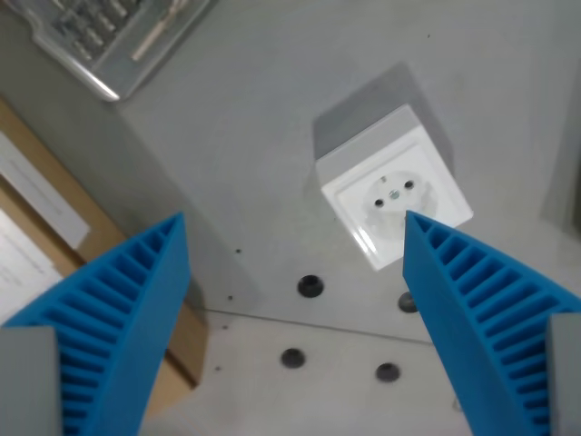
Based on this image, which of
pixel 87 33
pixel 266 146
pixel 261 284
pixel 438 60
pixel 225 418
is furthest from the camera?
pixel 225 418

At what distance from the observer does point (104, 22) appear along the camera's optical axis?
28.9 cm

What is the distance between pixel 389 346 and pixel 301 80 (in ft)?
0.649

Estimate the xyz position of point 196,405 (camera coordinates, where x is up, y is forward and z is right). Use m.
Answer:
(-0.137, 0.417, -0.073)

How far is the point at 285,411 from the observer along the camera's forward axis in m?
0.420

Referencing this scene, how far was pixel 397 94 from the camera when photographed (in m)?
0.320

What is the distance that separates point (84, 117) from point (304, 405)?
25.6 cm

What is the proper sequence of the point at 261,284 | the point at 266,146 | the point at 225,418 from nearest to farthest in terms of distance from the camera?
1. the point at 266,146
2. the point at 261,284
3. the point at 225,418

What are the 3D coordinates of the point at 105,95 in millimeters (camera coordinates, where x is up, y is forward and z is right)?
(71, 307, -104)

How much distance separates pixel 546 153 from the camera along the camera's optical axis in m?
0.334

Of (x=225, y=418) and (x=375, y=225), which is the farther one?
(x=225, y=418)

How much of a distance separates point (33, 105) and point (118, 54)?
2.67 inches

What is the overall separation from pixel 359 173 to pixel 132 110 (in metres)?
0.139

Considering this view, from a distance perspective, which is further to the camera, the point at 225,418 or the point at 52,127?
the point at 225,418

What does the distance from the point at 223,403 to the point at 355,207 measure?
0.677 ft

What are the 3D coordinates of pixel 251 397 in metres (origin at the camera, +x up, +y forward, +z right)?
(-0.130, 0.414, -0.032)

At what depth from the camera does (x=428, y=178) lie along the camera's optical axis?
29.0cm

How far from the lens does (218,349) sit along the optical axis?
1.296 ft

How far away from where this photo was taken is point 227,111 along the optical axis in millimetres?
324

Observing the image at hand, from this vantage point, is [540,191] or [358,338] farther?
[358,338]

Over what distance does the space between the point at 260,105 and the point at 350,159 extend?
2.53 inches

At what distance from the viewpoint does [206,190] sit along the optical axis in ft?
1.131

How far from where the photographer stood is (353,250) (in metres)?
0.362
